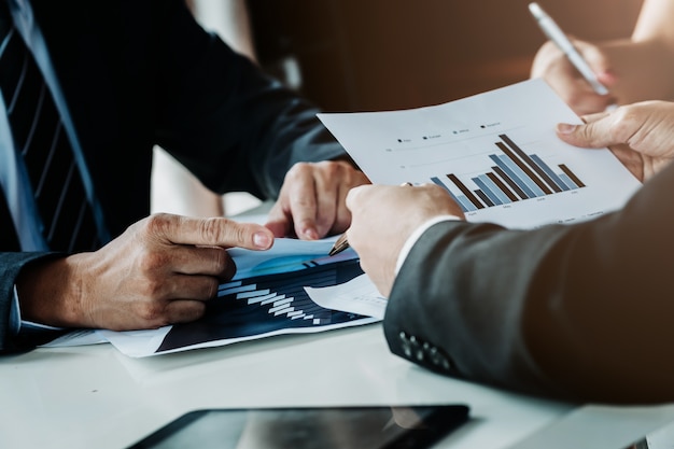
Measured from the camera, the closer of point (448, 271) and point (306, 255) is point (448, 271).
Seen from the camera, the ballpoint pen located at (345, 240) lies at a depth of 94.9 cm.
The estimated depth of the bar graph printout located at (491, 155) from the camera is 95.1 cm.
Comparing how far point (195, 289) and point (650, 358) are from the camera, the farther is point (195, 289).
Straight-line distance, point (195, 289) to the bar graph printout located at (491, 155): 25.4 cm.
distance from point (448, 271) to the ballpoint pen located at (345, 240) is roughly 24.8 cm
